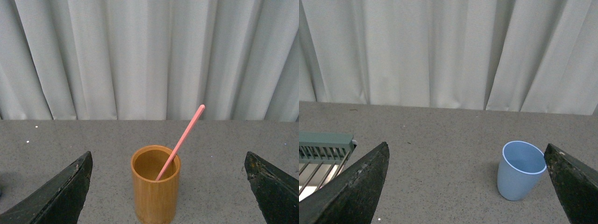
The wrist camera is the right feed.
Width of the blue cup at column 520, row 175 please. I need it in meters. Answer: approximately 0.077 m
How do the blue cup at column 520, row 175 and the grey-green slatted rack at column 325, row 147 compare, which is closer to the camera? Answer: the blue cup
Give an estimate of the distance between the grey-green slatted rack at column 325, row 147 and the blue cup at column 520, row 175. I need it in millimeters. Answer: approximately 463 mm
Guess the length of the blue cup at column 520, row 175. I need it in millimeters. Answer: approximately 120 mm
